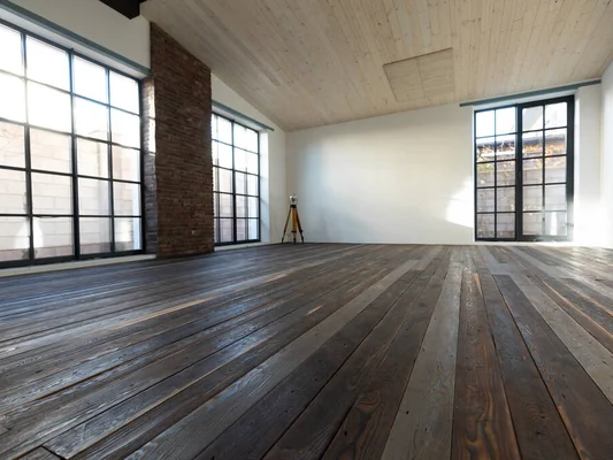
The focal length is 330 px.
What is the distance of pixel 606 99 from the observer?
5467 millimetres

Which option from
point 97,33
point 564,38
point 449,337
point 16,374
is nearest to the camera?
point 16,374

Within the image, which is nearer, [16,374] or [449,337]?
[16,374]

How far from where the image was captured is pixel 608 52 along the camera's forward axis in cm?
503

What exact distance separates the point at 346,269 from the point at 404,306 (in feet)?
4.56

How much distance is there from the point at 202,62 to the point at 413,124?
14.1 feet

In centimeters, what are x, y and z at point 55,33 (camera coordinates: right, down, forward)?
(-276, -216, 348)

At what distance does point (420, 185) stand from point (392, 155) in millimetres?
873

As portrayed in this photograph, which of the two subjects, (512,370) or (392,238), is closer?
(512,370)

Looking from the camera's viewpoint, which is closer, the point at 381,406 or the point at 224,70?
the point at 381,406

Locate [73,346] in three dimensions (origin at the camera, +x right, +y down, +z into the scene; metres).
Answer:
(-0.92, 0.46, 1.25)

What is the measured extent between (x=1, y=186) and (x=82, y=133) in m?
1.09

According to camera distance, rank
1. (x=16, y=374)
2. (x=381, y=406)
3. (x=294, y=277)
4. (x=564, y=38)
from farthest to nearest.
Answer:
(x=564, y=38) > (x=294, y=277) > (x=16, y=374) > (x=381, y=406)

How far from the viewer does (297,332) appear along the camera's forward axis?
1.39 m

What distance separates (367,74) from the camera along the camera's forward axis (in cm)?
560

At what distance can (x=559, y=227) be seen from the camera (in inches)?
245

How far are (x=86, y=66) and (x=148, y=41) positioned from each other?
3.17 ft

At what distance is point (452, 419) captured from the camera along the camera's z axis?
0.78m

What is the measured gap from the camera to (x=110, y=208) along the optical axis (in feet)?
13.9

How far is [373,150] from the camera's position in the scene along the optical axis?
728cm

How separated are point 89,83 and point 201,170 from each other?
190 cm

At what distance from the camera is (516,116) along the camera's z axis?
6.49 metres

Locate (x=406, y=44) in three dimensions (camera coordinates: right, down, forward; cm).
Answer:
(143, -268, 479)
